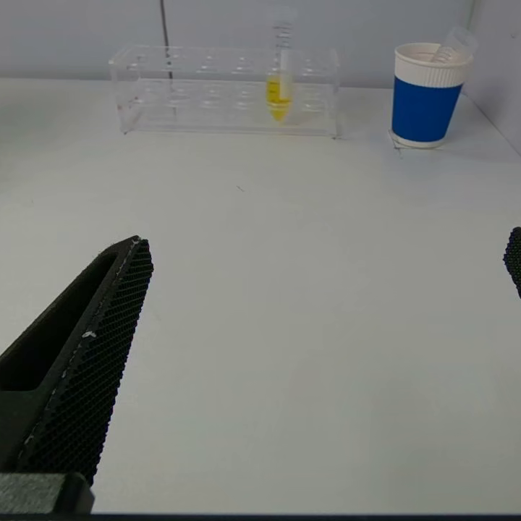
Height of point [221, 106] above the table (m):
0.021
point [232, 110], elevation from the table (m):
0.018
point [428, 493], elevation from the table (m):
0.000
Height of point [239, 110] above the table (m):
0.019
